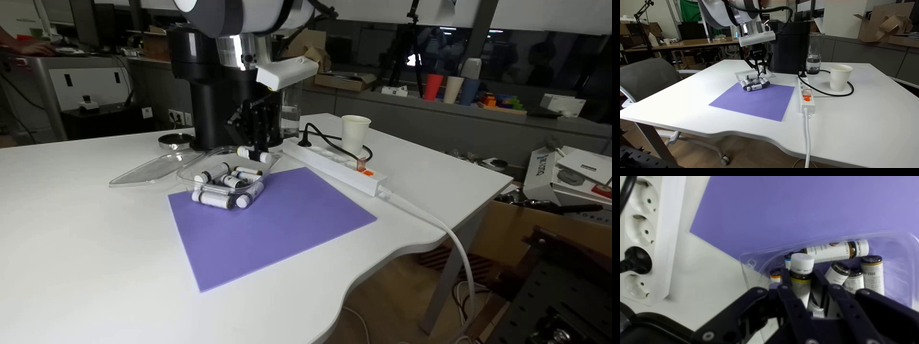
What's the distance to the black plug at (640, 261) from the camera position? Round it.
Answer:
Along the camera's viewing axis, the black plug at (640, 261) is 0.22 m out.
For this image, determine the depth of the bottle at (801, 281). Round it.
Answer:
The bottle at (801, 281) has a depth from the camera of 0.16 m.
I need to know if the spot at pixel (689, 307) is closer than 0.6 m to the camera. Answer yes or no.
Answer:
Yes.
Is the gap between the camera and the spot at pixel (806, 289) smaller than 0.089 m? Answer yes or no.
Answer:
No.
distance from camera to the spot at pixel (837, 254)? Round it.
Answer:
In camera coordinates, the spot at pixel (837, 254) has a depth of 0.21 m.
How far are the bottle at (801, 281) and the spot at pixel (905, 279) from each other? Round it.
Answer:
The direct distance between the bottle at (801, 281) and the spot at pixel (905, 279) works out to 0.17 m.
Compute the depth of the spot at pixel (775, 238) in camera coordinates. Round it.
Answer:
The z-distance from the camera to the spot at pixel (775, 238) is 0.24 m.
Is the spot at pixel (905, 279) at less than 0.49 m from the camera? Answer yes or no.
Answer:
Yes.
